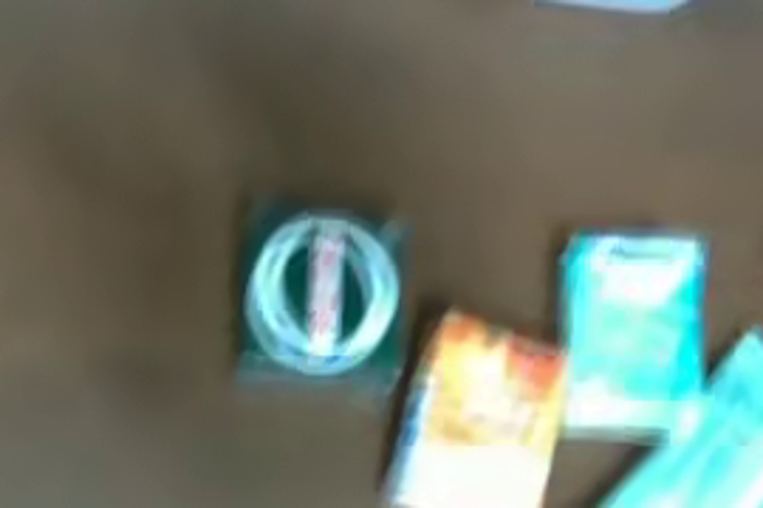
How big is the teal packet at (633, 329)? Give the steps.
Actual size ≈ 8.2 cm
Edge pixels: (633, 232), (633, 436)
Size in the image = 436 - 232 = 204 px
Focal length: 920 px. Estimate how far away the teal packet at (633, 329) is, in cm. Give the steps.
Depth = focal length · actual size / size in the image = 920 · 8.2 / 204 = 37.0 cm
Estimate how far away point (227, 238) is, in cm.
37.8
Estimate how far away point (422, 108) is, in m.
0.405
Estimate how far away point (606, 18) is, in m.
0.432
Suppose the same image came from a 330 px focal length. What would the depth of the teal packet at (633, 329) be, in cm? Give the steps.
Depth = focal length · actual size / size in the image = 330 · 8.2 / 204 = 13.3 cm
